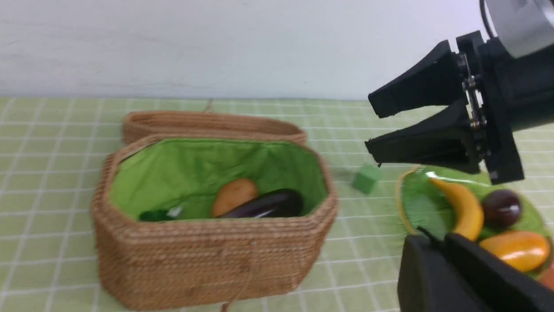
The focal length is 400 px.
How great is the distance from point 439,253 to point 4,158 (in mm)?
664

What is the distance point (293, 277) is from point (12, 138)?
489mm

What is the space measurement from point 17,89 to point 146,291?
0.50 meters

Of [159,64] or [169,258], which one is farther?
[159,64]

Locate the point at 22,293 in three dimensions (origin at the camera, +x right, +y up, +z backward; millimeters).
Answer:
(-282, -152, -447)

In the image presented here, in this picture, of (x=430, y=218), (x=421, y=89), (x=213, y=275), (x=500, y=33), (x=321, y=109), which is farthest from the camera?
(x=321, y=109)

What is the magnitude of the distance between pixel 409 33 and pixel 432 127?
0.57 m

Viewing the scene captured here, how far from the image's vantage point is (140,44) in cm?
70.1

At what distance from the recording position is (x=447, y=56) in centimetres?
29.4

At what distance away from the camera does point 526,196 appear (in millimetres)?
732

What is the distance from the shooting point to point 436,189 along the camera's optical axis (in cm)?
65.8

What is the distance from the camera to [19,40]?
0.66m

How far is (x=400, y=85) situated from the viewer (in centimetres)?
31.9

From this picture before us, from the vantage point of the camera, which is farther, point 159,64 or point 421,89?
point 159,64

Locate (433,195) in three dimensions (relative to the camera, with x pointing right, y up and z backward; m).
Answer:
(0.255, -0.065, -0.656)

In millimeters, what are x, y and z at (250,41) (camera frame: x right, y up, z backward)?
(-48, 206, -729)

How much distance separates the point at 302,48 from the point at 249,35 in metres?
0.10

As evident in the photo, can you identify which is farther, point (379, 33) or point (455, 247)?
point (379, 33)

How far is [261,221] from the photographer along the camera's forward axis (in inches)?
16.64

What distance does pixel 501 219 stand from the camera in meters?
0.59

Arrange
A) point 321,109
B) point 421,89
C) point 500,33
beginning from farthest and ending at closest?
1. point 321,109
2. point 421,89
3. point 500,33

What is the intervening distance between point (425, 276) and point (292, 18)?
68.0cm

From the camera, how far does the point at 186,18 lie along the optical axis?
68.6cm
